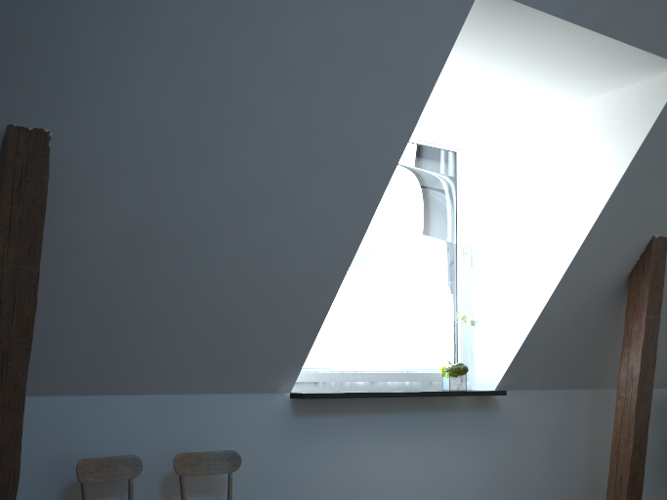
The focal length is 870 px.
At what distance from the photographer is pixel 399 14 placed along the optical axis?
3380 millimetres

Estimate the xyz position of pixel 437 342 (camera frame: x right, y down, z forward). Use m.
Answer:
(2.56, 2.28, 21.24)

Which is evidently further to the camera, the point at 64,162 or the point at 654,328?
the point at 654,328

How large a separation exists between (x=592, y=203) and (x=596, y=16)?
1.21m

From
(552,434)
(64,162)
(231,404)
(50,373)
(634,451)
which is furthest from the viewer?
(552,434)

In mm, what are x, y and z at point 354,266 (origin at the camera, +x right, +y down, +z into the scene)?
(507, 395, 21115)

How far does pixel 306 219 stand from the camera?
3.77 metres

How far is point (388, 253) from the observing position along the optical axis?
2132 centimetres

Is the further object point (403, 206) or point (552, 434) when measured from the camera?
point (403, 206)

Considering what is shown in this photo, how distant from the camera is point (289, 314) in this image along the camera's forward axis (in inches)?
160

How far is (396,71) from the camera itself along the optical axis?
3528mm

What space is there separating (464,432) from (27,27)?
329cm

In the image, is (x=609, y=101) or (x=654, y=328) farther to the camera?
(x=654, y=328)

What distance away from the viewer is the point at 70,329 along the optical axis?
358 centimetres

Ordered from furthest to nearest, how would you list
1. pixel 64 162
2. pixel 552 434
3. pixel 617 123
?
1. pixel 552 434
2. pixel 617 123
3. pixel 64 162

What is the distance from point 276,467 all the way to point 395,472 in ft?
2.45

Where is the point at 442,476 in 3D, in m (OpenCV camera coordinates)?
(0.62, 1.29, 4.88)

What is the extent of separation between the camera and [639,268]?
5.03m

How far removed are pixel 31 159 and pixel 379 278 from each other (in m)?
18.3

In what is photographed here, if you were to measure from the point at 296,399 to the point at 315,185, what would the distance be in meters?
1.26

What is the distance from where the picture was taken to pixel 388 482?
466cm

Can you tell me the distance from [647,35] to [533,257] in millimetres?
1487

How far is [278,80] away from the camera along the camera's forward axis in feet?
10.9
